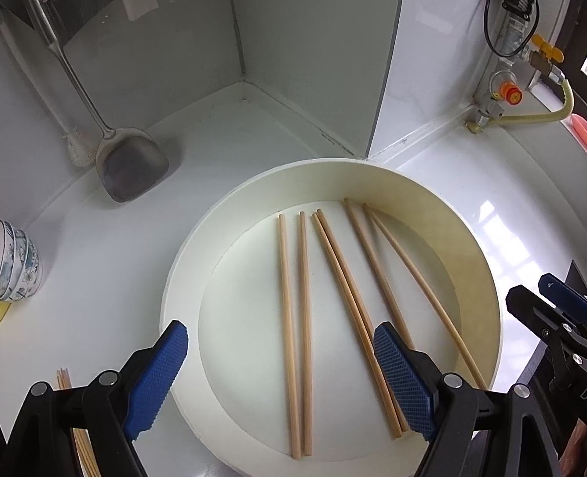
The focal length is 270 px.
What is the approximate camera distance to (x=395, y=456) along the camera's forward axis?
0.533 ft

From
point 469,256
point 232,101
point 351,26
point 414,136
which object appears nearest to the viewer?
point 351,26

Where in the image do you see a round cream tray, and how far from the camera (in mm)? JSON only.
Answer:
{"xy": [193, 275], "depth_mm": 228}

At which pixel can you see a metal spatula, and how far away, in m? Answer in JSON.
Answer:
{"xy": [127, 165], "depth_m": 0.287}

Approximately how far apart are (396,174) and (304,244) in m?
0.11

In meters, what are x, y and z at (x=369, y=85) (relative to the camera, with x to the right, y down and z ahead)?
(0.074, -0.147, 0.223)

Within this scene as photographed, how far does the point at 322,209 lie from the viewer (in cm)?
28.8

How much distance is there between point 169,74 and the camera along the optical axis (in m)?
0.31

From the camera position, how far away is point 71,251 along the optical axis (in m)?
0.30

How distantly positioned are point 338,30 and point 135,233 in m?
0.34

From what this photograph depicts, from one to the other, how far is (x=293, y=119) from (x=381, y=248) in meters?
0.22

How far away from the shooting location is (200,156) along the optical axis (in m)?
0.37

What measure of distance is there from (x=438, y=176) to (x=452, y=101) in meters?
0.13

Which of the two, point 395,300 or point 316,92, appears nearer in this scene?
point 395,300

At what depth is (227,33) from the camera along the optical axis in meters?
0.31

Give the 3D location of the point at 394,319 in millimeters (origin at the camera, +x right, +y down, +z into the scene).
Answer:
(97, 76, 236)

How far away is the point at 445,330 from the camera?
0.753 feet

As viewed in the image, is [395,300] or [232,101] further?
[232,101]

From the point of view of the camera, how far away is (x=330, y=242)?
0.885 feet
